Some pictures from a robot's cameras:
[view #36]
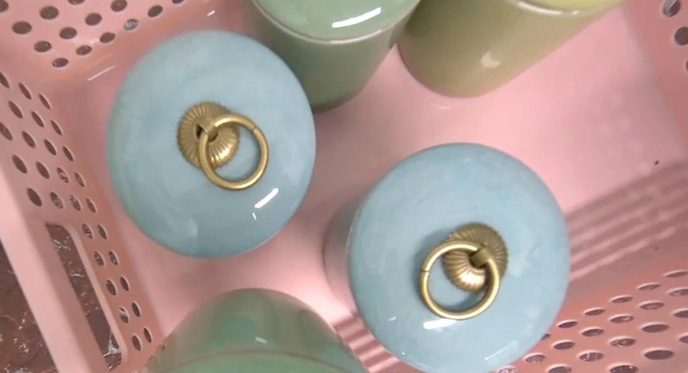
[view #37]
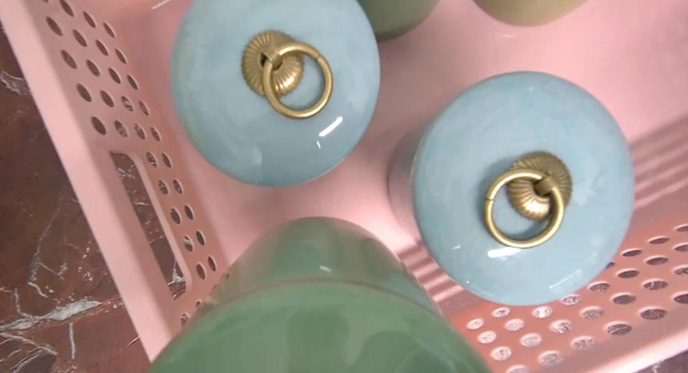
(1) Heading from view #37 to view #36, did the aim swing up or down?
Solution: up
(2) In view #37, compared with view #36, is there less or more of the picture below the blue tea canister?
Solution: more
